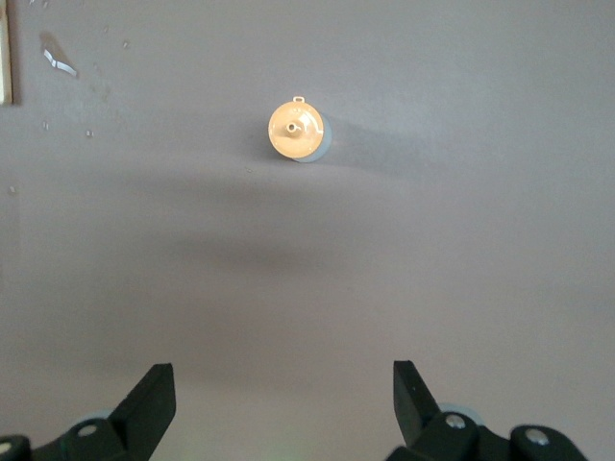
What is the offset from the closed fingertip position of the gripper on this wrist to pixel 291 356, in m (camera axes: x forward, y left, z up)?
(0.412, 0.017, -0.134)

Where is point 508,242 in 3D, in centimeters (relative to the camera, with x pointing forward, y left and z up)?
(52.1, -28.0, -1.5)

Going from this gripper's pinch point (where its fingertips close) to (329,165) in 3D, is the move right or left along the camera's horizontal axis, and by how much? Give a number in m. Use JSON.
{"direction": "right", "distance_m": 0.037}

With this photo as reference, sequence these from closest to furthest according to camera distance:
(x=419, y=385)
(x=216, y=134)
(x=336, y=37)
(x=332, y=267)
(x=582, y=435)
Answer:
(x=419, y=385) < (x=336, y=37) < (x=216, y=134) < (x=332, y=267) < (x=582, y=435)

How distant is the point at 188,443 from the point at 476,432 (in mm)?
649

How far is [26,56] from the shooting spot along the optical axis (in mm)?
498

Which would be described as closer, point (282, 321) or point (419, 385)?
point (419, 385)

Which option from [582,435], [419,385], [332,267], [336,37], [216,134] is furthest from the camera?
[582,435]

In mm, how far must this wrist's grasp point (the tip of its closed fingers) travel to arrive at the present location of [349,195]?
376

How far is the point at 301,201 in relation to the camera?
52.3cm

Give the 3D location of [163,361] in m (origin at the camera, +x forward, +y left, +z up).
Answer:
(0.588, 0.232, -0.206)

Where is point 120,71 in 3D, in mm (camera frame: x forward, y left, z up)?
(497, 255, 217)

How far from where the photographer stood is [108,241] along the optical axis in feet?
1.803

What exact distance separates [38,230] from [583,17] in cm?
79.3

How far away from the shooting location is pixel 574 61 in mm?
466

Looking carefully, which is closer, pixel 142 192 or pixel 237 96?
pixel 237 96

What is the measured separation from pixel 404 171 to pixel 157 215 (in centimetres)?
35.6

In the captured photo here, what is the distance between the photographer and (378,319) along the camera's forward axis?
1.821ft

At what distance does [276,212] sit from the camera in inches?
20.78

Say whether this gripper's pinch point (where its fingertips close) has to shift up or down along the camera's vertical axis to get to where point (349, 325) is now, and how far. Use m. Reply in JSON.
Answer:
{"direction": "down", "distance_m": 0.080}

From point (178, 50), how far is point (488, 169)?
44.4 cm

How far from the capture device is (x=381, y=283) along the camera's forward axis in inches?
21.37

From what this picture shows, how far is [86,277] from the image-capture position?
0.563 m

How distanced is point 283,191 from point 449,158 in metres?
0.229

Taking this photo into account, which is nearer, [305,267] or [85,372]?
[305,267]

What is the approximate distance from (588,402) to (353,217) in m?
0.466

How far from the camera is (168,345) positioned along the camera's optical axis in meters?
0.581
